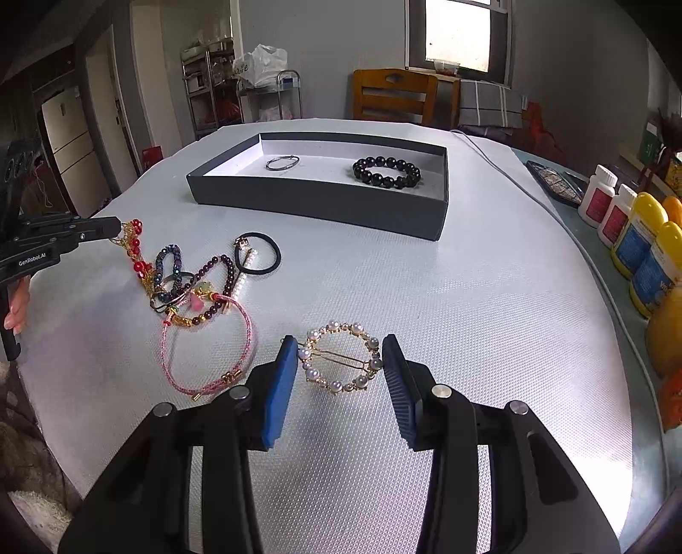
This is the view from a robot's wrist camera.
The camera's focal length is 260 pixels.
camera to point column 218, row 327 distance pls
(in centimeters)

16.5

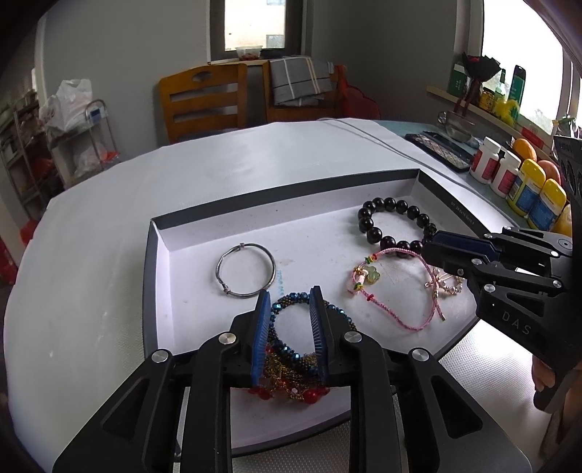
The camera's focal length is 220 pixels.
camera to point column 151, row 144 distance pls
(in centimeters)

90.7

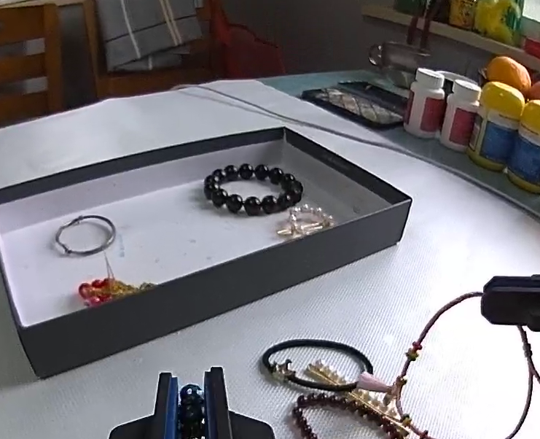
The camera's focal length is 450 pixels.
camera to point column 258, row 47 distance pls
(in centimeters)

125.4

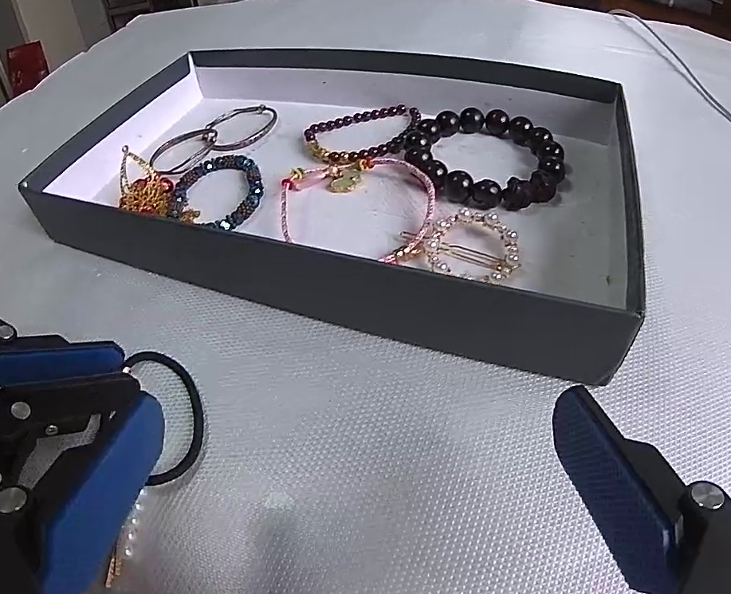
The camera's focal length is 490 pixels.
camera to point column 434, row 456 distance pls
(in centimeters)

15.0

